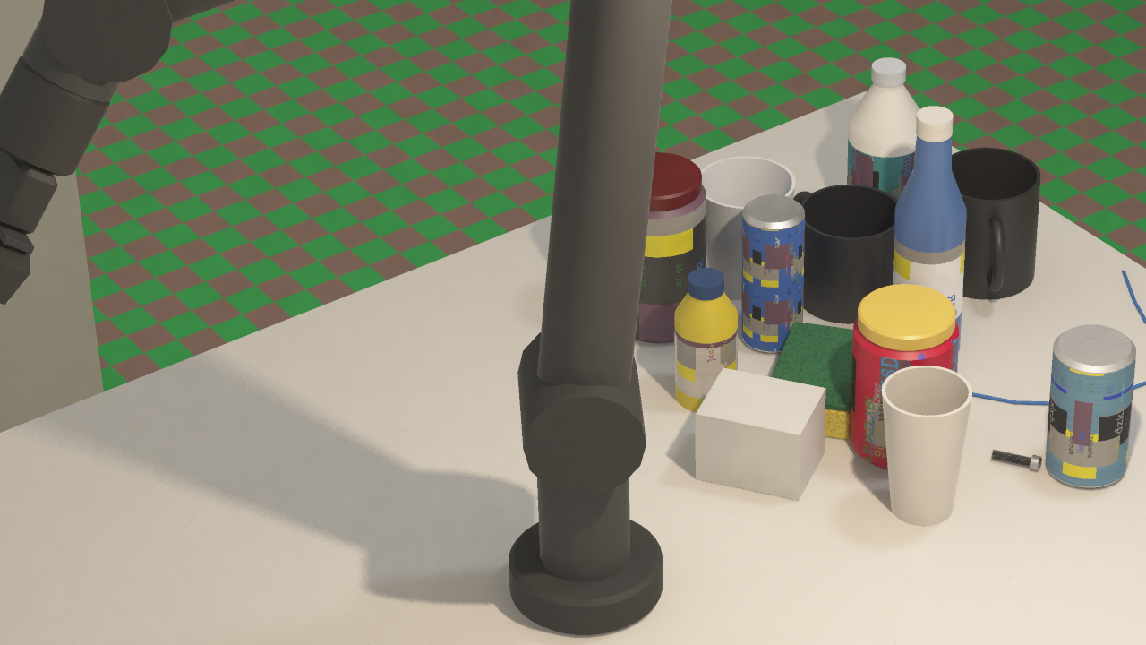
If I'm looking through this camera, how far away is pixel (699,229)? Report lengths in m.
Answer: 2.84 m
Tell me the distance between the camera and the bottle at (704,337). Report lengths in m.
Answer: 2.76 m
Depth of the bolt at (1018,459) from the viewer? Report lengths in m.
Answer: 2.73 m
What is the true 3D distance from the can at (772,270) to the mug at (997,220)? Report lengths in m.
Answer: 0.21 m
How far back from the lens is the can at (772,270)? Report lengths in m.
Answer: 2.82 m
